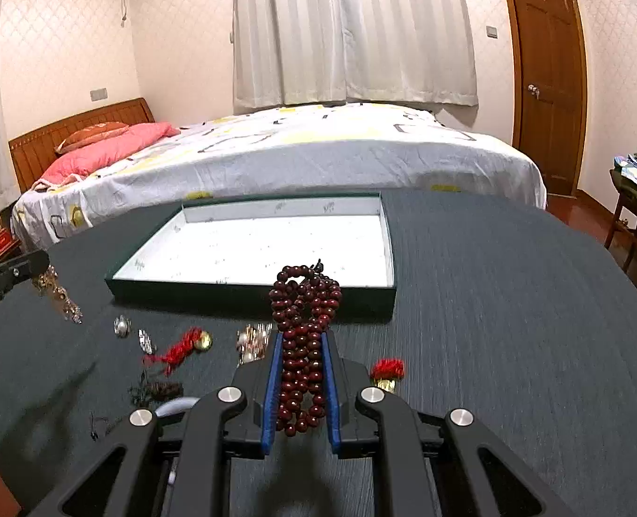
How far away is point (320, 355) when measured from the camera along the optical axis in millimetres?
114

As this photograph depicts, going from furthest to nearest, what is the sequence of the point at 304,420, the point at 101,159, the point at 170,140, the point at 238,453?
the point at 170,140 > the point at 101,159 > the point at 304,420 > the point at 238,453

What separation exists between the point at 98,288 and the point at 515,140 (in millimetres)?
2413

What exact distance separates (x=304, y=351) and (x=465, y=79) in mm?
2093

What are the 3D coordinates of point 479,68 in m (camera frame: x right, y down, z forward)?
(1.122, -1.312, 1.438)

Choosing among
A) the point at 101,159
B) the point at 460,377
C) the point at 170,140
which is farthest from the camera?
the point at 170,140

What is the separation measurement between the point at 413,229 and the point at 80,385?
0.449 meters

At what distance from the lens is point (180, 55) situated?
1.627 metres

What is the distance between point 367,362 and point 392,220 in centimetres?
26.0

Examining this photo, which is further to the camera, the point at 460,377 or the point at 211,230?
the point at 211,230

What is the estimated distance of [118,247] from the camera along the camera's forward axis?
1.441ft

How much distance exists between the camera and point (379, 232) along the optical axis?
373 mm

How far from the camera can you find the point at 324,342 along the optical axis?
11.1 cm

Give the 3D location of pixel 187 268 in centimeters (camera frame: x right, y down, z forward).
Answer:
(-16.8, 1.1, 34.3)

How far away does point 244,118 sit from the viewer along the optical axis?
5.079 ft

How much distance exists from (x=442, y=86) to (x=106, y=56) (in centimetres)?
244.0

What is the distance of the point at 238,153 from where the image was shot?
62.4cm

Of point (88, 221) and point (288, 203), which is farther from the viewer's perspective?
point (88, 221)

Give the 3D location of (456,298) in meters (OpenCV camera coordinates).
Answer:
(0.137, 0.038, 0.263)

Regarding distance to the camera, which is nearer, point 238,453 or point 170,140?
point 238,453

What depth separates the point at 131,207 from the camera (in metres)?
0.700

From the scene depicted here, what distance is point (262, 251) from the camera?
1.183ft

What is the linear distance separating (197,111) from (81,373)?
221.8 cm
